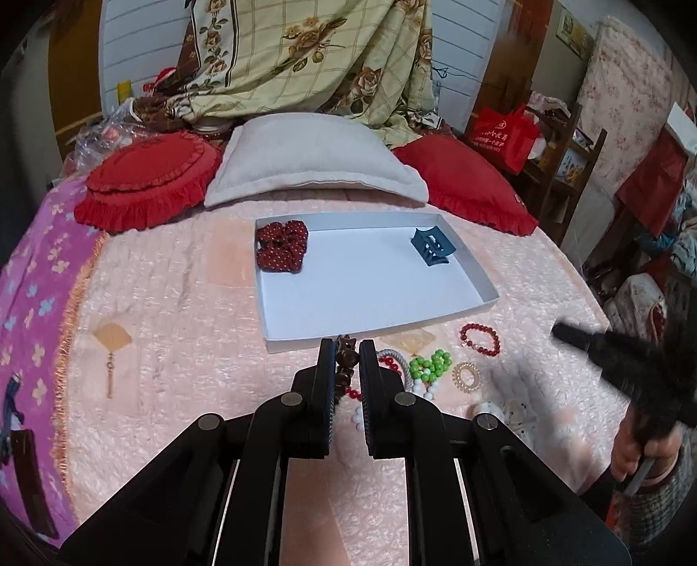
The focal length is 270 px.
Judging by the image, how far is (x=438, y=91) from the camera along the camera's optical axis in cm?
97.3

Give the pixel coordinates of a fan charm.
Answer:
(111, 337)

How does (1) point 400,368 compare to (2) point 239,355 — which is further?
(1) point 400,368

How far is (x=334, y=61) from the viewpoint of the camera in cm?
64.4

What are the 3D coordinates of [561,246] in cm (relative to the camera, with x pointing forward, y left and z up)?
(116.4, -124.8, 22.6)

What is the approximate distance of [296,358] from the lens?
28.6cm

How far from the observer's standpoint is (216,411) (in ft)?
0.75

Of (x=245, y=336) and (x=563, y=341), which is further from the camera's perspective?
(x=245, y=336)

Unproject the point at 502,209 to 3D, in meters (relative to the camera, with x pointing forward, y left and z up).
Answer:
(0.542, -0.375, 0.180)

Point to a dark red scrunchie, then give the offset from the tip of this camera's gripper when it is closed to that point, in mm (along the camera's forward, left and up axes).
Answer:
[282,245], offset (227, 85, 89)

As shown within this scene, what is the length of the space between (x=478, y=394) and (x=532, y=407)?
100 mm

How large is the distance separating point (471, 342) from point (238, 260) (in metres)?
0.34

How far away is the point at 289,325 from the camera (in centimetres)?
30.9

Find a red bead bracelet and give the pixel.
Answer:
(479,340)

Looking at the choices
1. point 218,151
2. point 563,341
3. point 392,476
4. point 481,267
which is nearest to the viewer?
point 563,341

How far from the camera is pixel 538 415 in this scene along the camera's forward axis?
0.27 m

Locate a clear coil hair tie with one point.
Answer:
(467, 376)

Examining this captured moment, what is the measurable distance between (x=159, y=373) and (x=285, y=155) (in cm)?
39.7

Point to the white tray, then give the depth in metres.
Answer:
(474, 270), 0.407 metres

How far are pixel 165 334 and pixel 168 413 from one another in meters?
0.10

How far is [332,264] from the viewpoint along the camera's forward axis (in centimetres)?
38.2

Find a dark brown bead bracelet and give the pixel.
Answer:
(343, 361)

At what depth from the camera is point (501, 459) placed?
0.05 m
